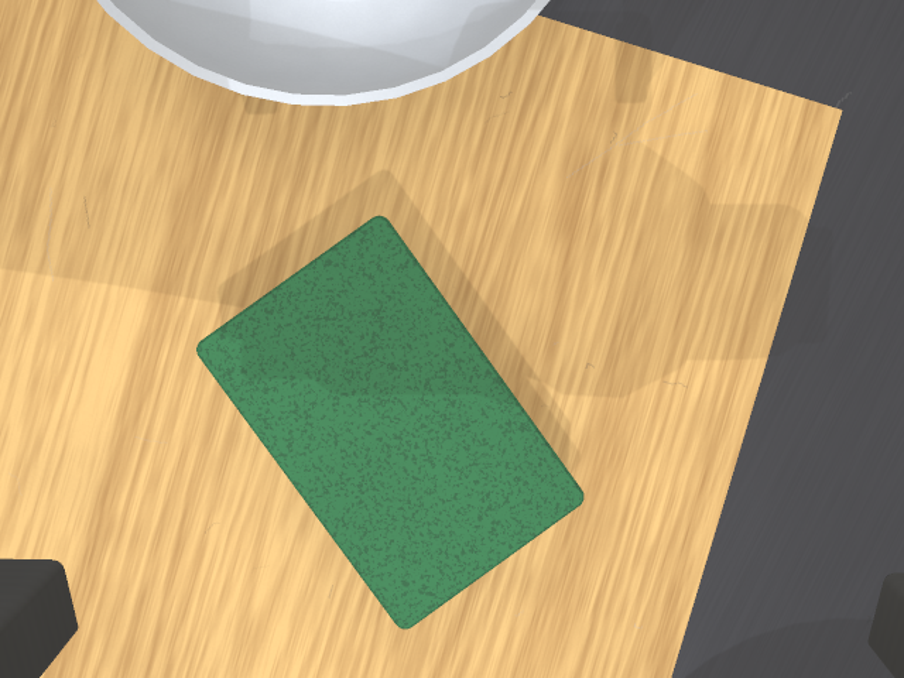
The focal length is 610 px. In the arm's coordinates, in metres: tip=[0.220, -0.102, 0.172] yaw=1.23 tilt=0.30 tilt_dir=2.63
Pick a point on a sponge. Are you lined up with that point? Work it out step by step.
Sponge: at (390, 423)
Spot straight below the gripper: (448, 438)
Error right in the picture: about -0.018 m
Error up in the picture: about 0.005 m
Picture right, in the arm's axes = (cos(yaw), sin(yaw)) = (cos(1.23), sin(1.23)) = (0.334, 0.942)
Picture up, in the arm's axes = (-sin(yaw), cos(yaw)) = (-0.942, 0.334)
Move = error right * picture right + error up * picture up = -0.018 * (0.334, 0.942) + 0.005 * (-0.942, 0.334) = (-0.011, -0.015) m
Target = tip + move = (0.220, -0.102) + (-0.011, -0.015) = (0.209, -0.117) m
Length of the move = sqrt((-0.011)^2 + (-0.015)^2) = 0.019 m
Lined up (within 0.02 m)? 0.019 < 0.02, so yes
